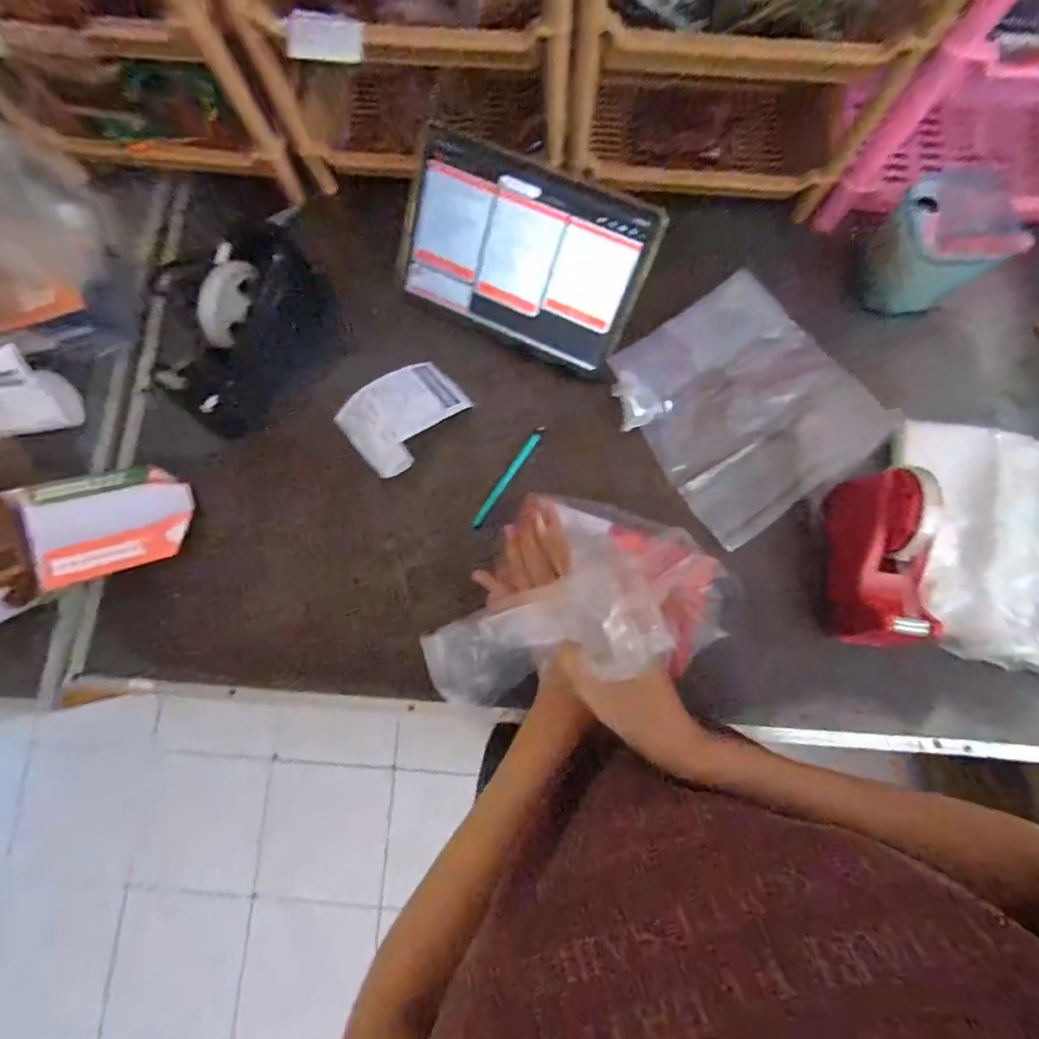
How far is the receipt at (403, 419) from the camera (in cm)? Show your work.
Endpoints: (359, 454), (442, 372)
Real size ≈ 12.6 cm
Size in the image = sqrt((442 - 359)^2 + (454 - 372)^2) = 117 px
Focal length ≈ 520 px
Distance = focal length * real size / size in the image = 520 * 12.6 / 117 = 56.0 cm
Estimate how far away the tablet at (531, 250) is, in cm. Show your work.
Endpoints: (407, 208), (637, 297)
Real size ≈ 25.8 cm
Size in the image = sqrt((637 - 407)^2 + (297 - 208)^2) = 247 px
Distance = focal length * real size / size in the image = 520 * 25.8 / 247 = 54.3 cm
